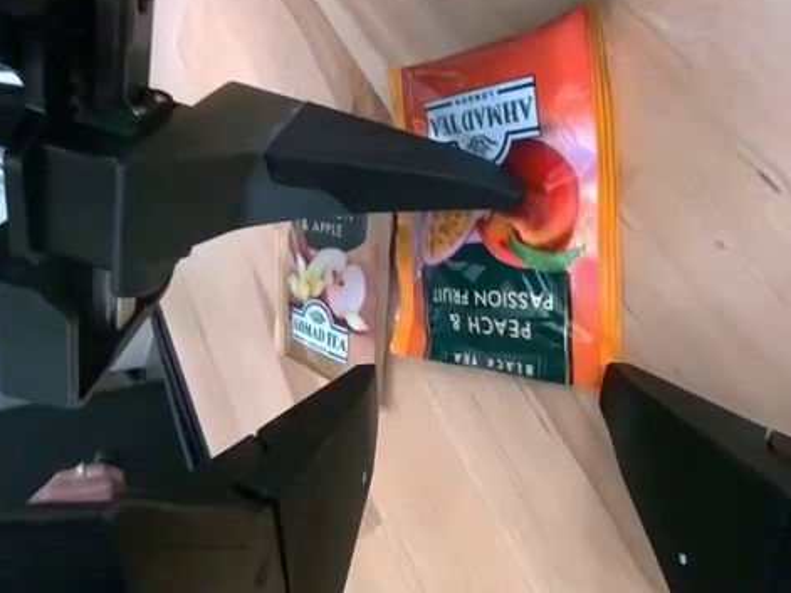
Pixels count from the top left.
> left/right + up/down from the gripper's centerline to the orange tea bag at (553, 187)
right 1.1 cm; up 3.6 cm
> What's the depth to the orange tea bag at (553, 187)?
11.5 cm
